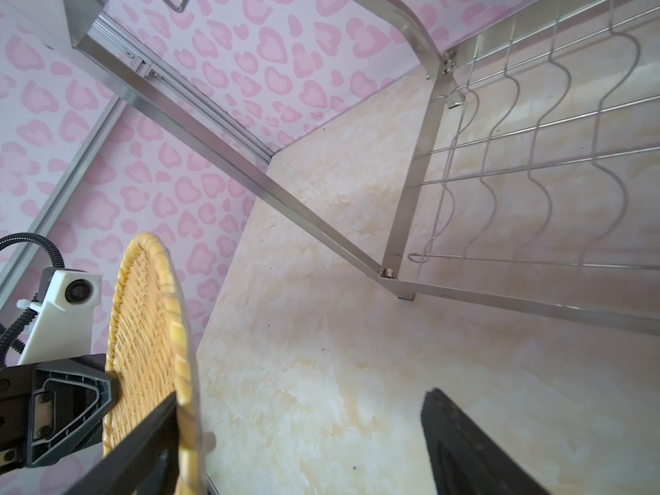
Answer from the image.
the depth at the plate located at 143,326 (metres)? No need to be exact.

0.16

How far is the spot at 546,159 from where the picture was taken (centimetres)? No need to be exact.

29

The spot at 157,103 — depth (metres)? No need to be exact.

0.15

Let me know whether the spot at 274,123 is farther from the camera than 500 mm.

Yes.

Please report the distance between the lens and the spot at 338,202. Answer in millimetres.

508

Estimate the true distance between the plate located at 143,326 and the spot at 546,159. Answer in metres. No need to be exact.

0.37

